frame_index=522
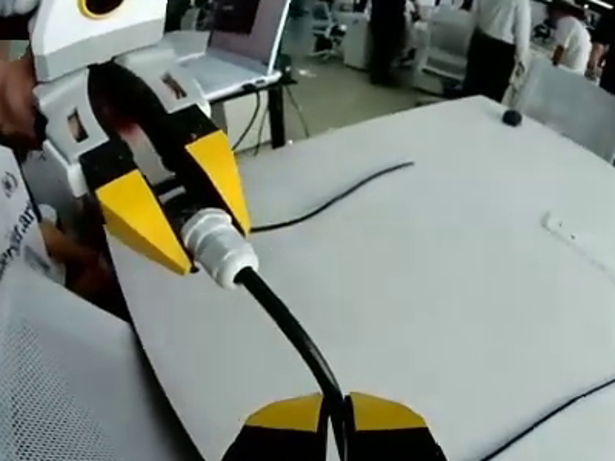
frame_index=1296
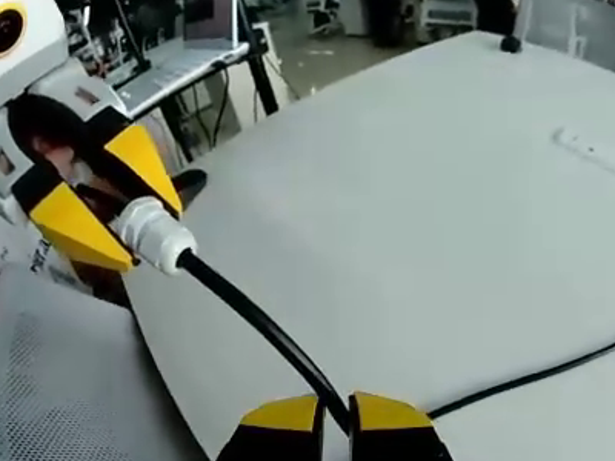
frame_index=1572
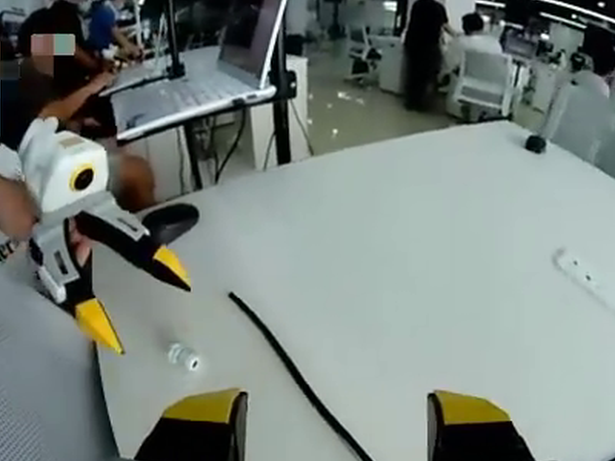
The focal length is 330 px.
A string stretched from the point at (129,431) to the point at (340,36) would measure 567.3 centimetres.
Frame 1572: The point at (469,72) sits 233.0 centimetres from the camera.
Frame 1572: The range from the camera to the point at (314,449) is 21.7 centimetres.
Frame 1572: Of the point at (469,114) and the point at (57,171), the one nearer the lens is the point at (57,171).
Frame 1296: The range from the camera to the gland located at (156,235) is 11.2 centimetres.
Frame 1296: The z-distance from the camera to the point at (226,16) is 44.9 centimetres.
